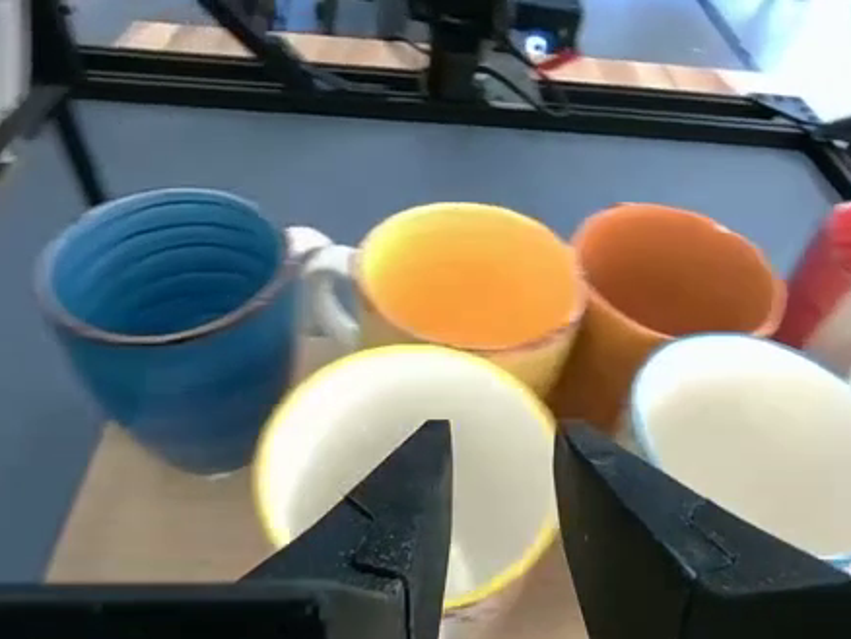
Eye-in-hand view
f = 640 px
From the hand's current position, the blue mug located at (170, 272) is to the left.
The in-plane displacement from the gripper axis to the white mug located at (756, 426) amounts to 3.6 inches right and 1.8 inches down.
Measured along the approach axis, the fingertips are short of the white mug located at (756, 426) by 3.7 inches.
